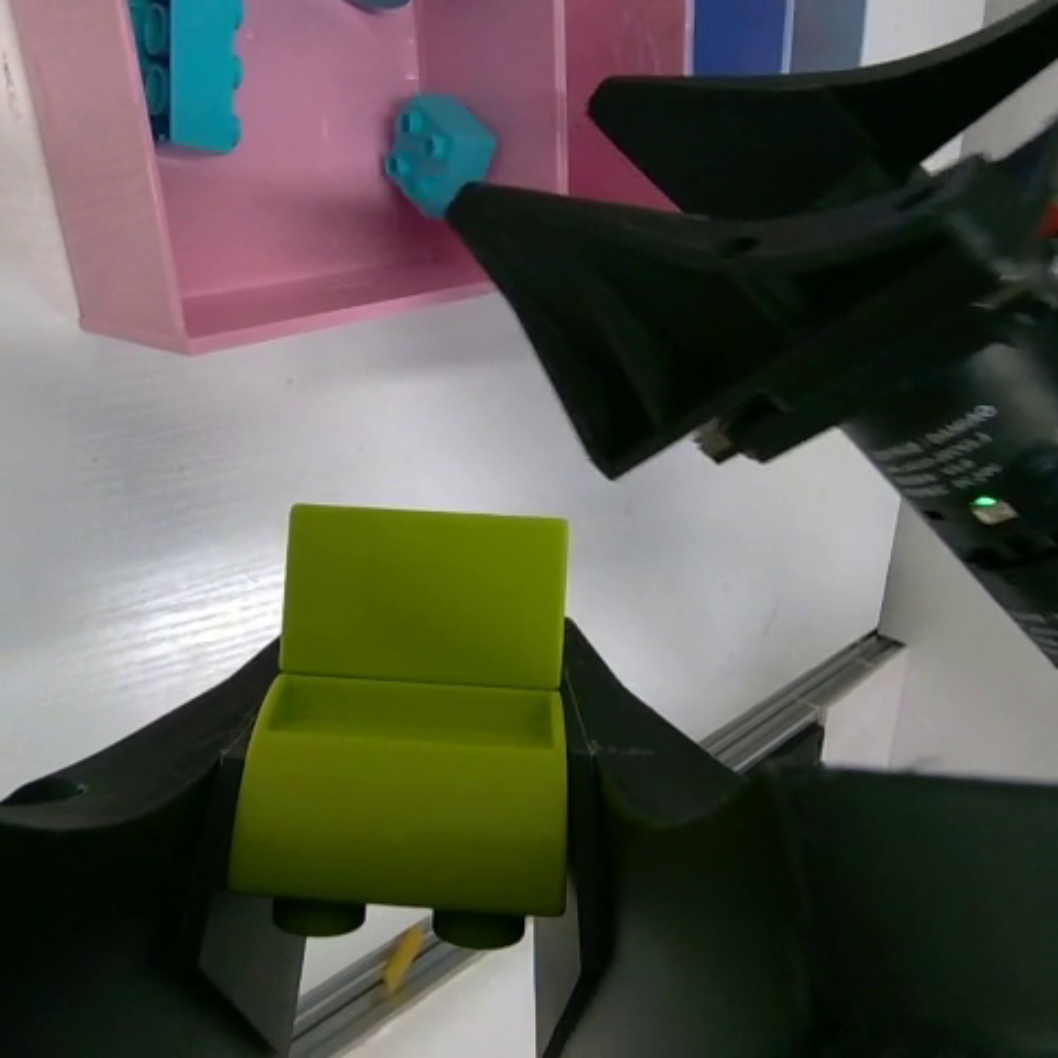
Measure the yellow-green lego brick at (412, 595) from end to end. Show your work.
Real size ~ 3.1 cm
Endpoints: (287, 589), (562, 604)
Size in the image = sqrt((562 - 287)**2 + (604 - 589)**2) = 275 px
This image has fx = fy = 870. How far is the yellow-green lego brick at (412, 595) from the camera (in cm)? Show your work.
Distance = focal length * real size / size in the image = 870 * 3.1 / 275 = 9.8 cm
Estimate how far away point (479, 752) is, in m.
0.083
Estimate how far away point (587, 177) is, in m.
0.373
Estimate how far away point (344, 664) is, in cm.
9.7
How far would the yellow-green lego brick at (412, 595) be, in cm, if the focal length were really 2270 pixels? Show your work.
Distance = focal length * real size / size in the image = 2270 * 3.1 / 275 = 25.6 cm
